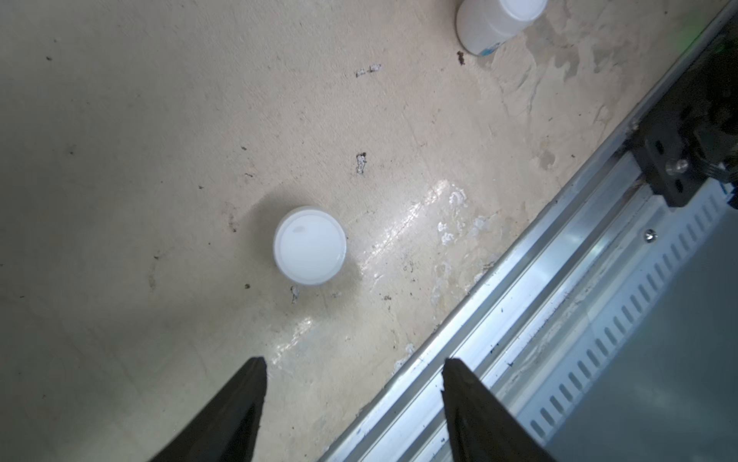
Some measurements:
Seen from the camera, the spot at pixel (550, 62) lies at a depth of 6.9 inches.
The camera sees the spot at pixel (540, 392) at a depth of 7.3 inches.
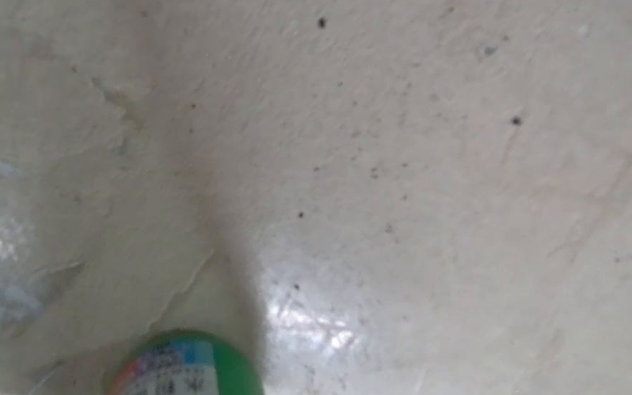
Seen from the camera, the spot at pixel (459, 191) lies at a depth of 4.1 inches.
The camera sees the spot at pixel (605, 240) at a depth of 4.8 inches.
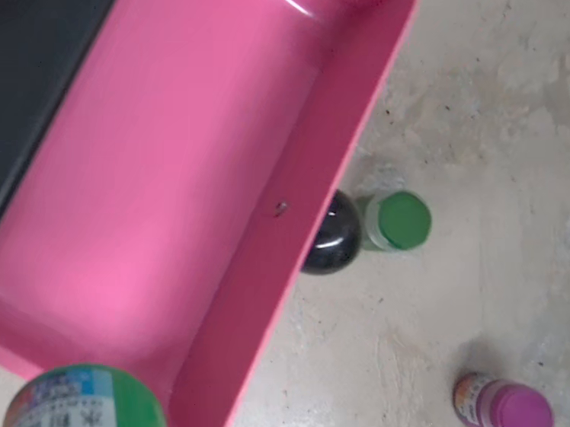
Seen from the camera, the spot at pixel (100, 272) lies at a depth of 6.9 inches.
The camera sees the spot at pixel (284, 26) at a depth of 8.2 inches.
